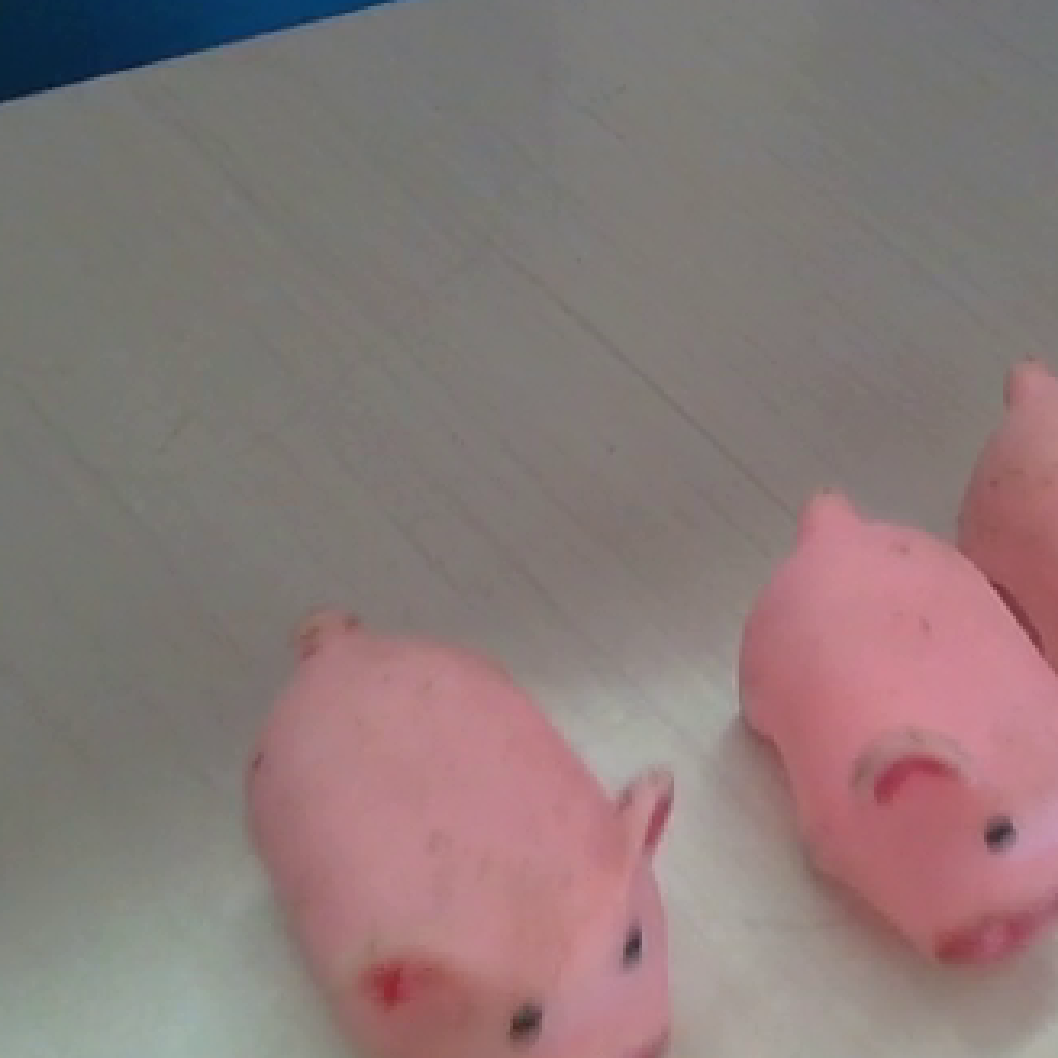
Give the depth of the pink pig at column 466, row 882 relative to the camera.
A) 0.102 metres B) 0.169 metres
A) 0.102 metres
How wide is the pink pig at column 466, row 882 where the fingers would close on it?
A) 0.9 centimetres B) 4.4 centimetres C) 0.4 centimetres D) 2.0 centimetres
B) 4.4 centimetres
